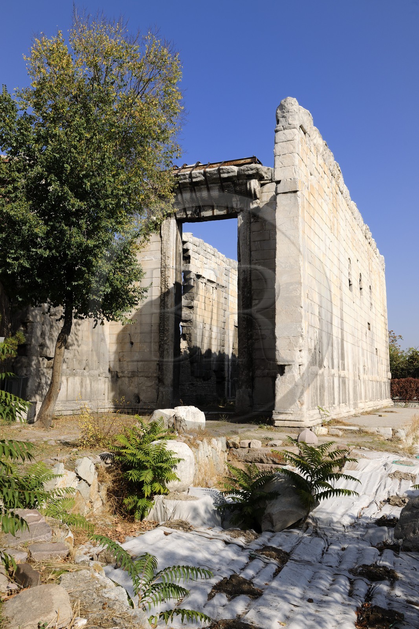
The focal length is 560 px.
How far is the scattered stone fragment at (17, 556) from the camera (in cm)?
622.7
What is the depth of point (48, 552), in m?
5.935
